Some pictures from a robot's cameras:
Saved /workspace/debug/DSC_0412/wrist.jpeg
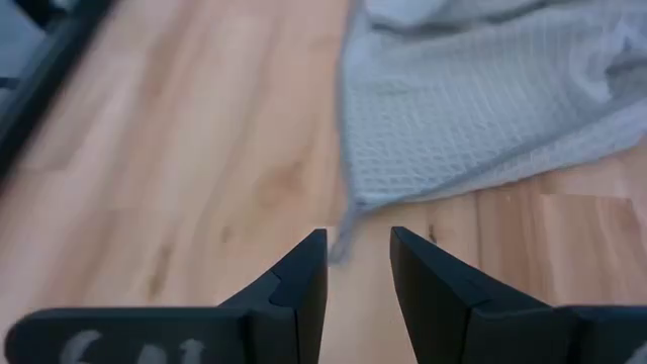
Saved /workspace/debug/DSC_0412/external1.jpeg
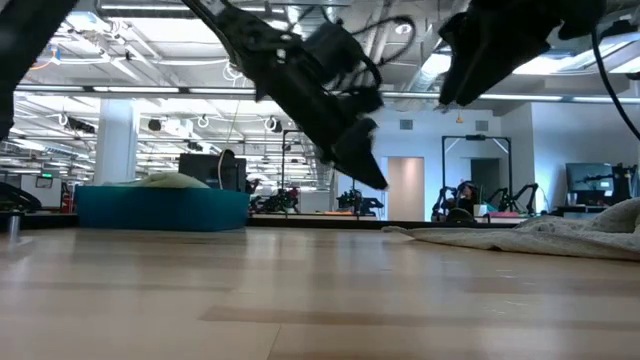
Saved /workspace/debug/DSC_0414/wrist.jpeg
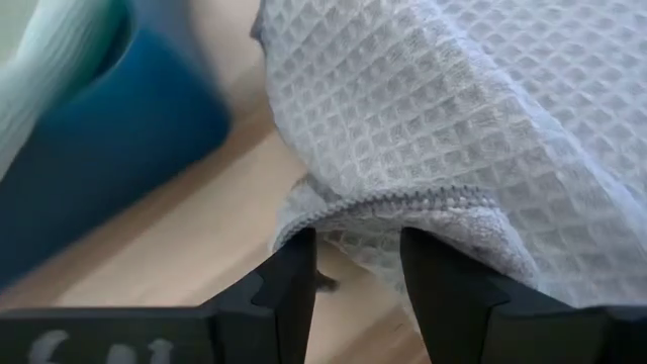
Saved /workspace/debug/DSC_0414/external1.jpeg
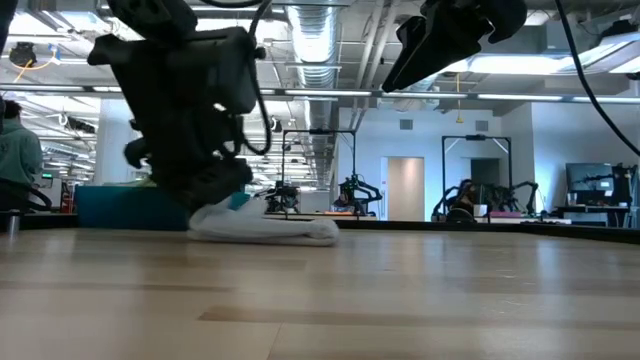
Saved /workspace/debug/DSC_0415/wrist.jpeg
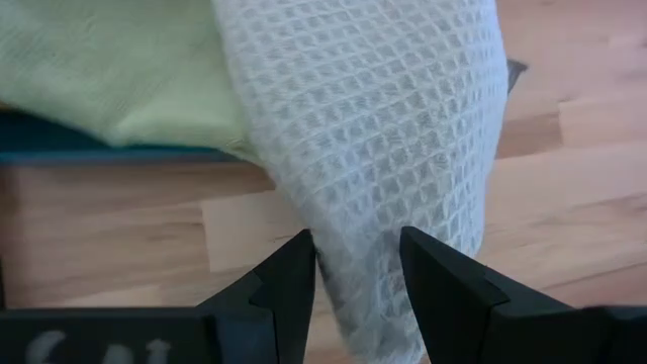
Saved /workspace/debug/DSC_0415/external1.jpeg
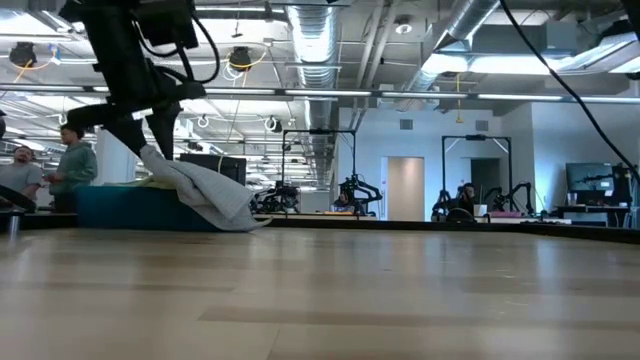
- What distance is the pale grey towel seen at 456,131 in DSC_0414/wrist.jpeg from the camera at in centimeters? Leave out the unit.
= 10.3
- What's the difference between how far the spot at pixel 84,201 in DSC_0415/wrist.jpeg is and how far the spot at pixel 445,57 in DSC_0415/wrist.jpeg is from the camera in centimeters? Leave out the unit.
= 5.8
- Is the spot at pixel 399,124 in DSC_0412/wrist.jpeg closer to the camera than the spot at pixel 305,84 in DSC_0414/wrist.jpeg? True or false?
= false
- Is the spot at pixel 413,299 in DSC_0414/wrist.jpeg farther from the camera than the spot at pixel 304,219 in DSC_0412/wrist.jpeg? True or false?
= false
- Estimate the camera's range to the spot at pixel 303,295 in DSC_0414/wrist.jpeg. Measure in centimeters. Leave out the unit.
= 8.0
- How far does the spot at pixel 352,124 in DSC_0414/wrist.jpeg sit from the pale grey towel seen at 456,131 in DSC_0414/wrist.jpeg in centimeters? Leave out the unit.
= 3.9
